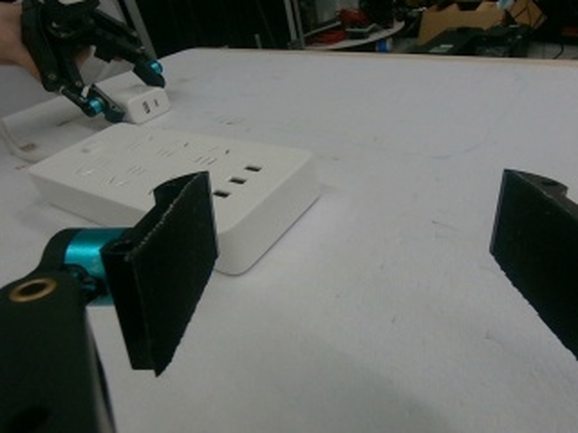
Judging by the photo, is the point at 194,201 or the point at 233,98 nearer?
the point at 194,201

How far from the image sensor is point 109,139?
32.6 centimetres

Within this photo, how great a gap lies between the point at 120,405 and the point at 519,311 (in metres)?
0.166

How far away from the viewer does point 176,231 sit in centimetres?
9.3

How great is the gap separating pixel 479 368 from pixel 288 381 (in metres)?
0.072

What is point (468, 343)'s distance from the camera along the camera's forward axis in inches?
5.76

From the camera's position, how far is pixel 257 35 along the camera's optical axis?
1.995 meters

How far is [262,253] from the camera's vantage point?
0.701ft

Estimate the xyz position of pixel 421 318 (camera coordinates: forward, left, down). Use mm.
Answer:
(161, -56, 43)

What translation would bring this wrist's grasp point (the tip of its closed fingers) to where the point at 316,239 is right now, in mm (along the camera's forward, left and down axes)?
(106, 3, 4)

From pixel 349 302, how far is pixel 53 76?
1.256 feet

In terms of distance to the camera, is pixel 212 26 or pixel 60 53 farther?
pixel 212 26

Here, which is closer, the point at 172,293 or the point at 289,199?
the point at 172,293

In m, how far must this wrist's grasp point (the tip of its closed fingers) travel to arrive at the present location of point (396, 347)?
0.065

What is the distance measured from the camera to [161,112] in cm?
45.2

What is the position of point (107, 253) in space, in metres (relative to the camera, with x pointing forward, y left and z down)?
(0.076, 0.034, 0.007)

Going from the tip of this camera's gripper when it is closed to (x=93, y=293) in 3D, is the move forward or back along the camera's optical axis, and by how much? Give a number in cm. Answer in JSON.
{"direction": "back", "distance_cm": 2.7}

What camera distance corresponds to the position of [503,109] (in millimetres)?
295

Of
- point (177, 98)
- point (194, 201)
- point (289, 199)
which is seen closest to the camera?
point (194, 201)

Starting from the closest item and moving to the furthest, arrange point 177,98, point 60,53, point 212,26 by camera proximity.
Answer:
1. point 60,53
2. point 177,98
3. point 212,26

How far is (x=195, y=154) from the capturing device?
26.9 centimetres

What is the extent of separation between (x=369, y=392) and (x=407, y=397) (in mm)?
14

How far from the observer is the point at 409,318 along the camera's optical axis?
0.162m

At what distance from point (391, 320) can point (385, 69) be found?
33.8 centimetres

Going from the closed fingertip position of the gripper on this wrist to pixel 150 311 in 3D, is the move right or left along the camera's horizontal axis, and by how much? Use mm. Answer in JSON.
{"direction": "left", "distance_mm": 46}

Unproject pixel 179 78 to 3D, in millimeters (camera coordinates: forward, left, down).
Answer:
(568, 153, -196)

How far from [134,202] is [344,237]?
0.400 feet
